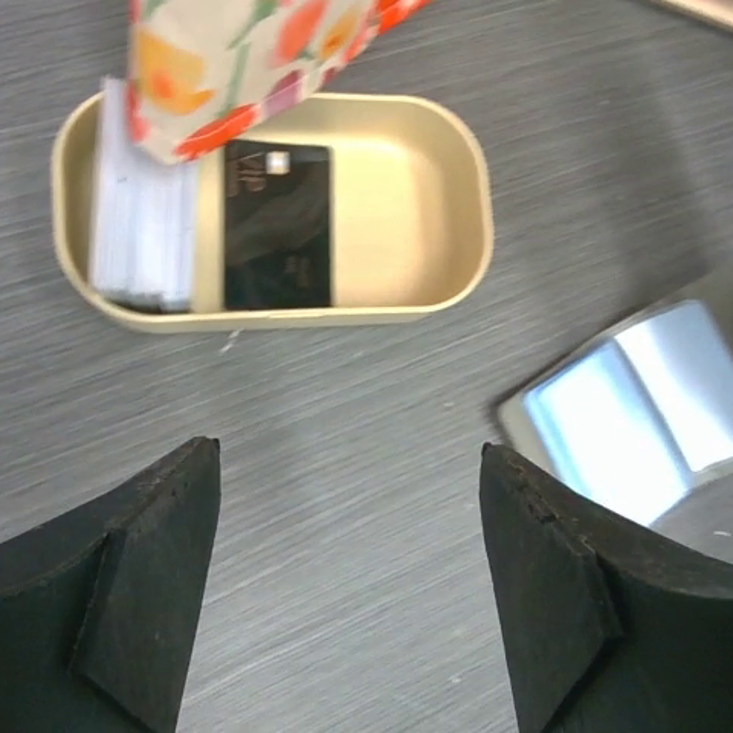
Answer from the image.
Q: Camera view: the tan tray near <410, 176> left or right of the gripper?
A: right
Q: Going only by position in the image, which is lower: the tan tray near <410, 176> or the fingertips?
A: the fingertips
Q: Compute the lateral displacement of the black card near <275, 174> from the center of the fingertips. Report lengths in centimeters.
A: left: 3.8
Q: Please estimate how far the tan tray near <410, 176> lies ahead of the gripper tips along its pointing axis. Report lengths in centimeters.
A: 21.6
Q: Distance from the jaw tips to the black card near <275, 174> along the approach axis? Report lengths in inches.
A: 7.9
